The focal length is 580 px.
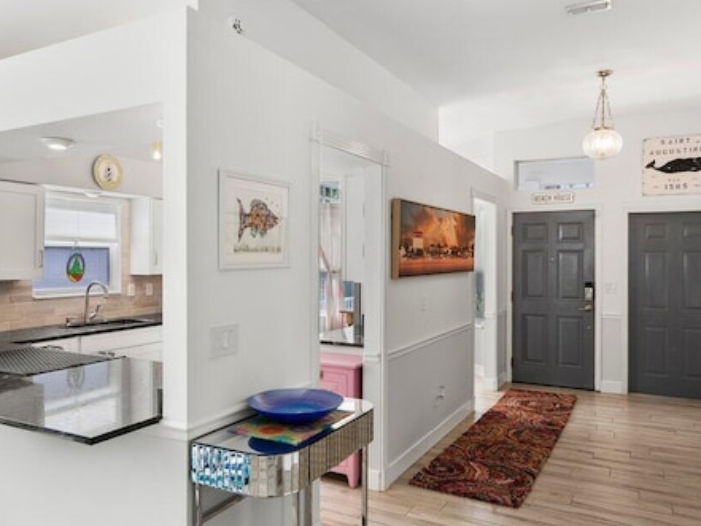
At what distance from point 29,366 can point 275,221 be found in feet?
5.35

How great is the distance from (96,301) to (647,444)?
4701 mm

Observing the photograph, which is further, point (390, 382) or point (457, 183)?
point (457, 183)

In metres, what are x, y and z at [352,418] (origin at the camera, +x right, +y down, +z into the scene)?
(0.01, 0.65, 2.40)

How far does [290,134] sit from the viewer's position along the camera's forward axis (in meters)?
2.67

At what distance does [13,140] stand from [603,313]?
5.71 metres

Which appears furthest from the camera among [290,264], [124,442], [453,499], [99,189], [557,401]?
[557,401]

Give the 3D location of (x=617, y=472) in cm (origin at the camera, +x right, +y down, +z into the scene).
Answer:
(182, 143, 394)

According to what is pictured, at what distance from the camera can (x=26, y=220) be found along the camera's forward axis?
424 cm

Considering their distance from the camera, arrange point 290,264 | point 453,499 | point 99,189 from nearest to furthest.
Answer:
1. point 290,264
2. point 453,499
3. point 99,189

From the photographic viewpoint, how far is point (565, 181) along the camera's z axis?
6517 mm

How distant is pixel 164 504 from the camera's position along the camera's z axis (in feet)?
7.06

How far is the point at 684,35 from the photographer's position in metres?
3.97

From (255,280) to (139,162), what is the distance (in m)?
3.23

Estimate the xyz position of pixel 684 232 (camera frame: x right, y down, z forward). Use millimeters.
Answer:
(3442, -311, 5974)

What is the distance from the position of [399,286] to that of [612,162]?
144 inches

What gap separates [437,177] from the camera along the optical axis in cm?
453

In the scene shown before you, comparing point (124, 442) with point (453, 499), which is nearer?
point (124, 442)

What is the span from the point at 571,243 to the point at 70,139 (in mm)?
5296

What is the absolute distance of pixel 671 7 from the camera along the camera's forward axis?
3.53 m

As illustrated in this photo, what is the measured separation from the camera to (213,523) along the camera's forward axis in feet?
7.42

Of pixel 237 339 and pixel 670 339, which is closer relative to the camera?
pixel 237 339

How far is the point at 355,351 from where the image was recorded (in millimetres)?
3868
